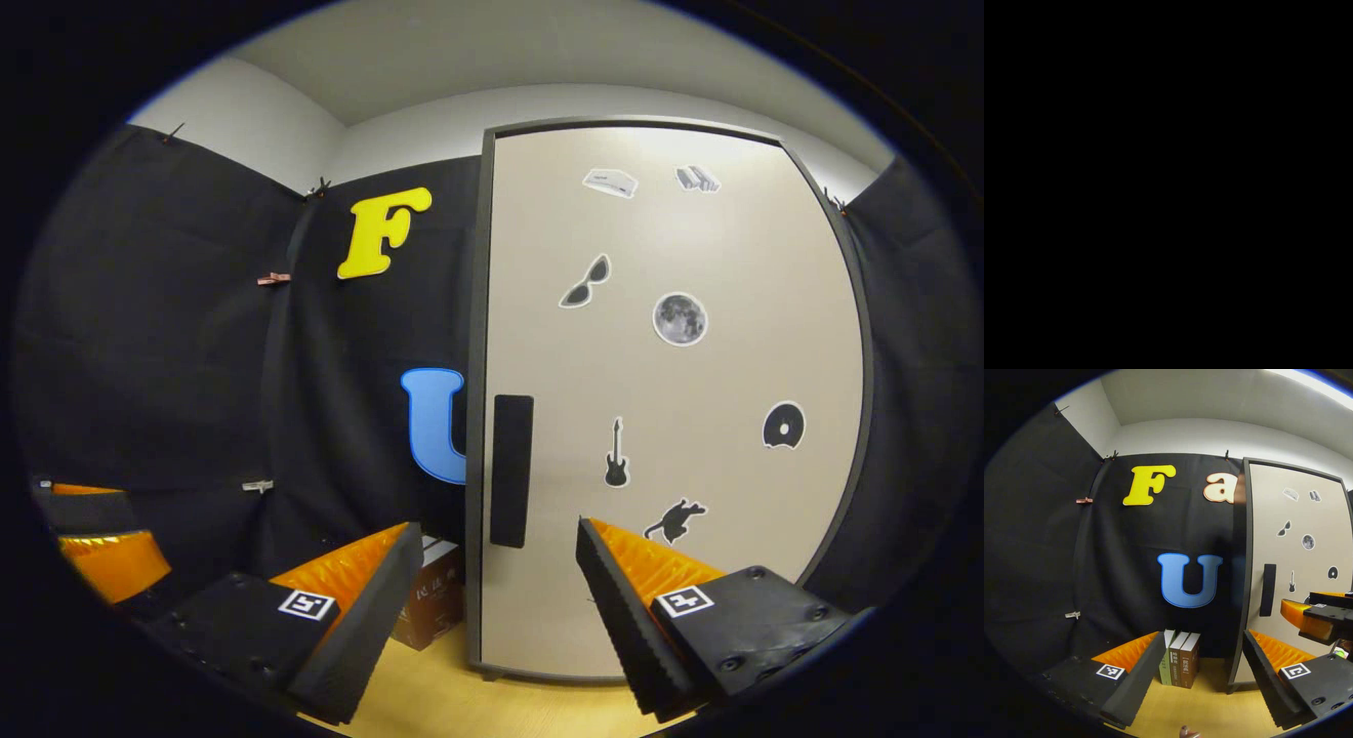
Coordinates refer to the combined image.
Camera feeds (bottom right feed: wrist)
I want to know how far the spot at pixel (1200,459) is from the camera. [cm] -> 89.1 cm.
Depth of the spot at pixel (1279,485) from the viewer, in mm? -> 363 mm.
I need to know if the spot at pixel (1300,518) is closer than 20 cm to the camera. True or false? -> False.
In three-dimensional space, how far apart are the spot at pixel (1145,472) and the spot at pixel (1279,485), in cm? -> 77.1 cm.
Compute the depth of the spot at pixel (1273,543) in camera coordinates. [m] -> 0.356 m.
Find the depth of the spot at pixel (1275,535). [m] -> 0.357 m.
